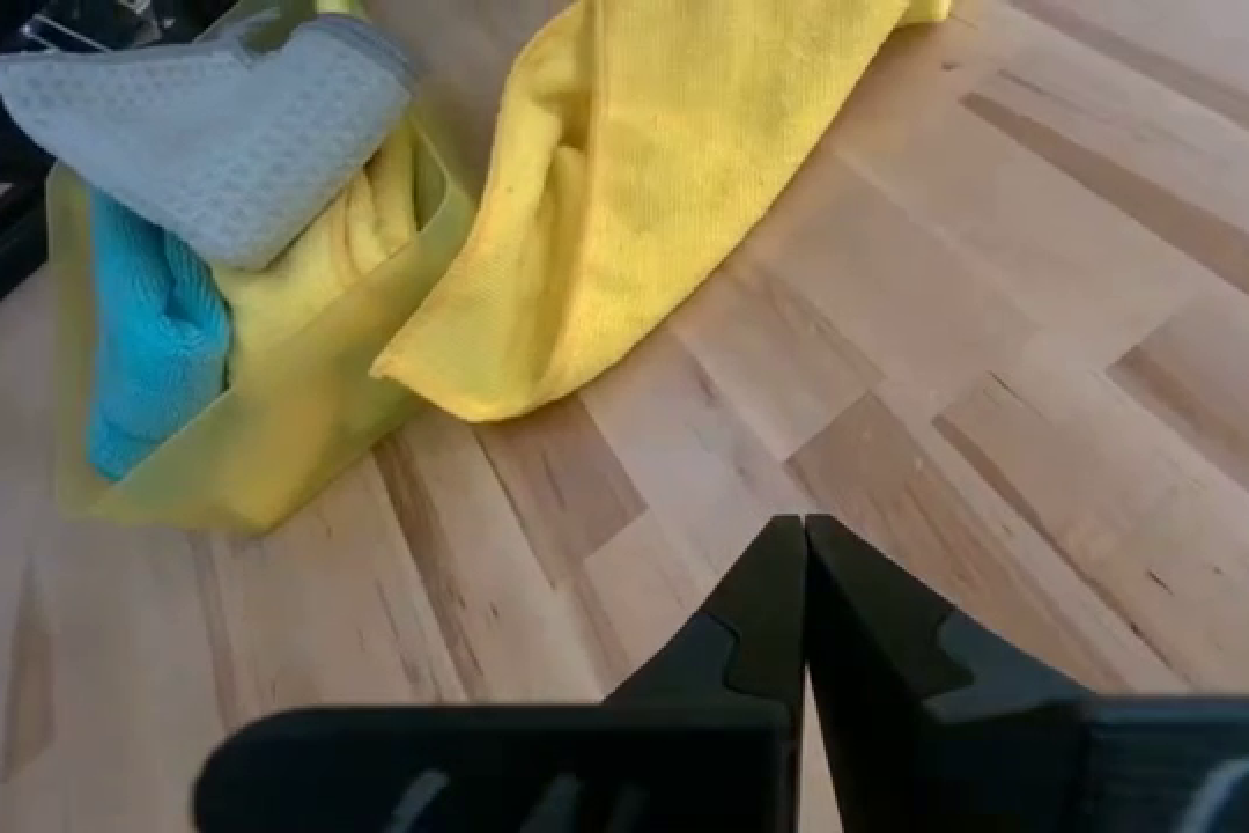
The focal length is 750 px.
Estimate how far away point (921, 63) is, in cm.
29.5
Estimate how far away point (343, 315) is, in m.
0.268
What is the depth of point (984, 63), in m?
0.284
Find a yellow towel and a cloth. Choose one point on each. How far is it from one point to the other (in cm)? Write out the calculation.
Yellow towel: pixel (674, 100), depth ≈ 28.1 cm
Cloth: pixel (160, 311), depth ≈ 27.0 cm
Gap in the image plane ≈ 20.2 cm
Depth gap = 28.1 - 27.0 = 1.1 cm
Straight-line distance = √(gap in the image plane² + depth gap²) = √(20.2² + 1.1²) = 20.2 cm
